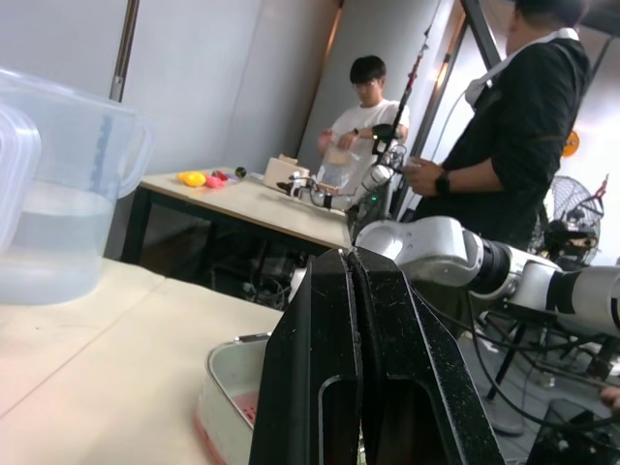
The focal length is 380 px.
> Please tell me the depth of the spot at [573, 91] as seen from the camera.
About 89.5cm.
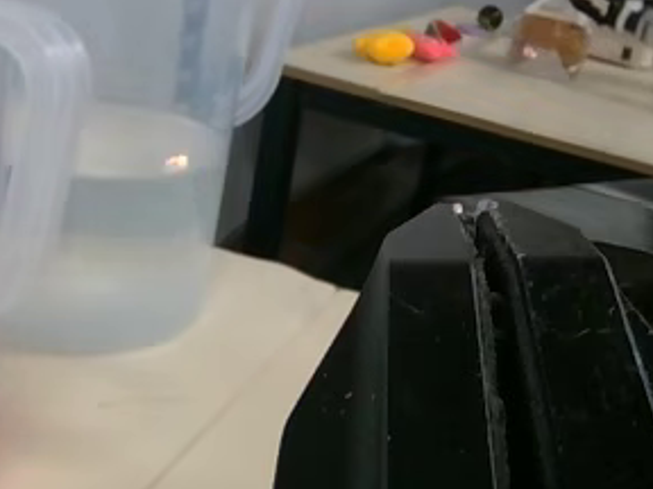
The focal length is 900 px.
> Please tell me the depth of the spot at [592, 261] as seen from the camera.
About 7.4cm.
